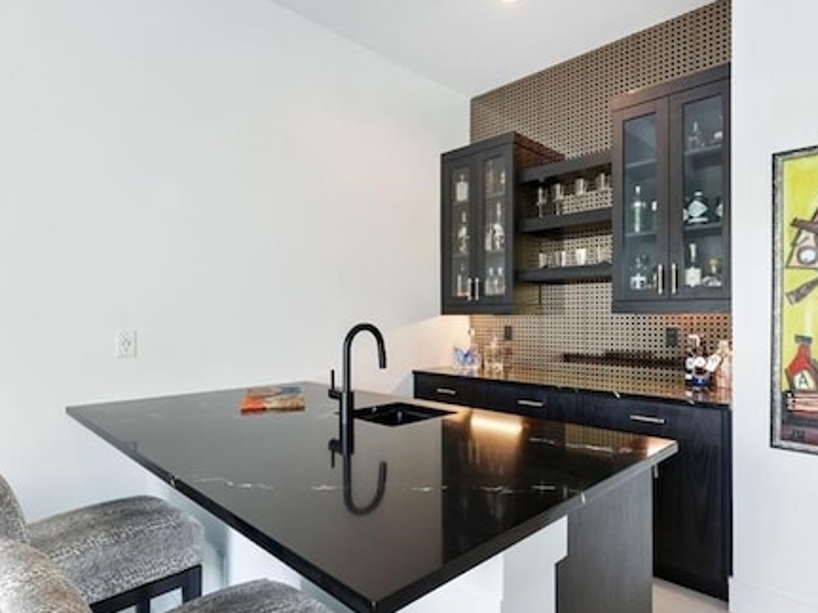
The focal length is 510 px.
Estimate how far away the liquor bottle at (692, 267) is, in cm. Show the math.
Endpoints: (693, 242), (692, 288)
Actual size ≈ 22.8 cm
Size in pixels = √((693 - 692)² + (288 - 242)²) = 46 px
Depth = focal length · actual size / size in pixels = 510 · 22.8 / 46 = 252.8 cm
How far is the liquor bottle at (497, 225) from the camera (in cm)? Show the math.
Endpoints: (498, 201), (498, 251)
Actual size ≈ 34.8 cm
Size in pixels = 251 - 201 = 50 px
Depth = focal length · actual size / size in pixels = 510 · 34.8 / 50 = 355.0 cm
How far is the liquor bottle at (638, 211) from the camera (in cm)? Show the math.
Endpoints: (638, 184), (639, 233)
Actual size ≈ 26.5 cm
Size in pixels = √((639 - 638)² + (233 - 184)²) = 49 px
Depth = focal length · actual size / size in pixels = 510 · 26.5 / 49 = 275.8 cm
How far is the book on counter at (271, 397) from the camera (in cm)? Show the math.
Endpoints: (239, 401), (304, 397)
Actual size ≈ 25.3 cm
Size in pixels = √((304 - 239)² + (401 - 397)²) = 65 px
Depth = focal length · actual size / size in pixels = 510 · 25.3 / 65 = 198.5 cm
